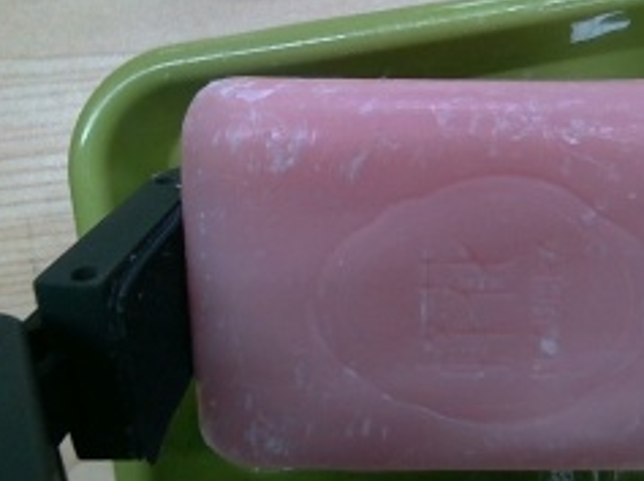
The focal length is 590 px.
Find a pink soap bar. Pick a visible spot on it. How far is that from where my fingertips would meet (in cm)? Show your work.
Where the fingertips would meet: pixel (460, 195), depth ≈ 11.2 cm
Pink soap bar: pixel (485, 251), depth ≈ 6.8 cm
Ahead = object depth − fingertip depth = 6.8 − 11.2 = -4.4 cm
Right of the fingertips ≈ -0.1 cm
Down from the fingertips ≈ 0.6 cm
Total distance = √(ahead² + right² + down²) = √((-4.4)² + (-0.1)² + 0.6²) = 4.4 cm
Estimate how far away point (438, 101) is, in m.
0.067
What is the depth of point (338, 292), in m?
0.071
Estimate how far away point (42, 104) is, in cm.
13.9
